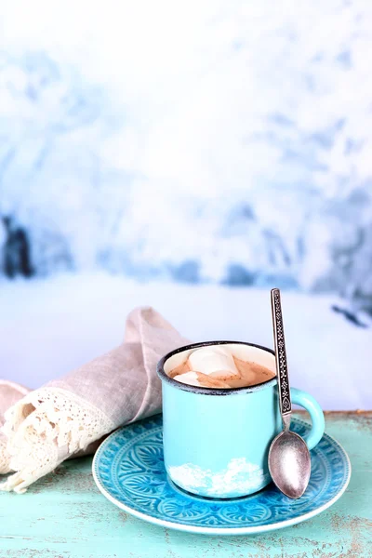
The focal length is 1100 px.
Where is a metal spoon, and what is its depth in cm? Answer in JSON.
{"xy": [287, 441], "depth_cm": 72.9}
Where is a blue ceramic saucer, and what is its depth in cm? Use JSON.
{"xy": [193, 513], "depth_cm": 70.3}
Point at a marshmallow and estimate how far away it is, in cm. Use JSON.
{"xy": [213, 361], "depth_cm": 75.7}
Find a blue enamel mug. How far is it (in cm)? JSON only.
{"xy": [224, 427], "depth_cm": 71.1}
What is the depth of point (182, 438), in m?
0.724
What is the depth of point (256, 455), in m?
0.721
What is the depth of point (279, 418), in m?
0.735
